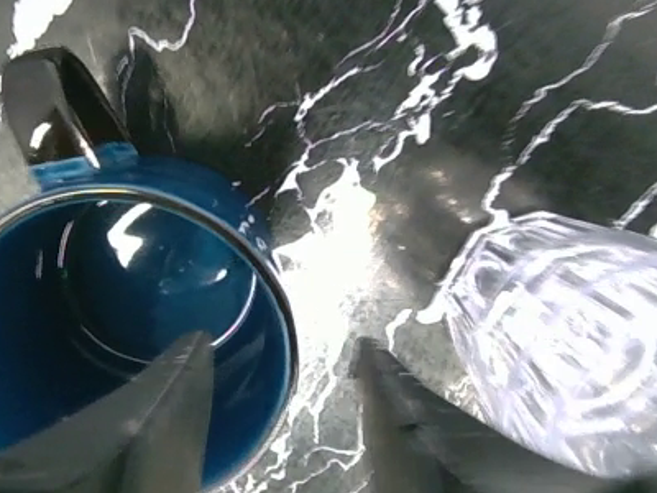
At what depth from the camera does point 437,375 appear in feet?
0.85

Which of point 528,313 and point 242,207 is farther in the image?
point 242,207

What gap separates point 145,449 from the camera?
80mm

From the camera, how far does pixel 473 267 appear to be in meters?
0.24

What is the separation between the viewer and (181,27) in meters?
0.21

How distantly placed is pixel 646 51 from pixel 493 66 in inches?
2.18

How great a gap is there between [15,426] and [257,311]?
0.09m

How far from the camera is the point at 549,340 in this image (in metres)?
0.17

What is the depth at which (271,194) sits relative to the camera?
9.17 inches

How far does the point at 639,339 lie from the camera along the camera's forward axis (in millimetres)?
146

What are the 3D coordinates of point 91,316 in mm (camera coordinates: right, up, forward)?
(-84, -25, 222)

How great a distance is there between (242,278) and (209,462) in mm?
74

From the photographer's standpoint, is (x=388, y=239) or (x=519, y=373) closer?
(x=519, y=373)

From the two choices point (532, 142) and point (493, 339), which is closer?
point (493, 339)

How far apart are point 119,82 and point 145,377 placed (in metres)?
0.14

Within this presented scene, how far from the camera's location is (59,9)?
0.21 metres

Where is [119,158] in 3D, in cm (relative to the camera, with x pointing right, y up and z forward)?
(-5.5, 2.3, 16.7)

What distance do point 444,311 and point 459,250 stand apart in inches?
0.97

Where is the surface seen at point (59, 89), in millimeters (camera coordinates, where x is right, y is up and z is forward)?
(-62, 36, 146)

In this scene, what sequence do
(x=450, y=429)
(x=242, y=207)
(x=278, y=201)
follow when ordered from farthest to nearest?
(x=278, y=201) > (x=242, y=207) > (x=450, y=429)

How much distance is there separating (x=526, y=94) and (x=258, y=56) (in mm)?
96

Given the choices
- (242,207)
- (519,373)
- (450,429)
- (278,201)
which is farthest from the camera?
(278,201)

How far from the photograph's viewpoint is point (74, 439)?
81mm
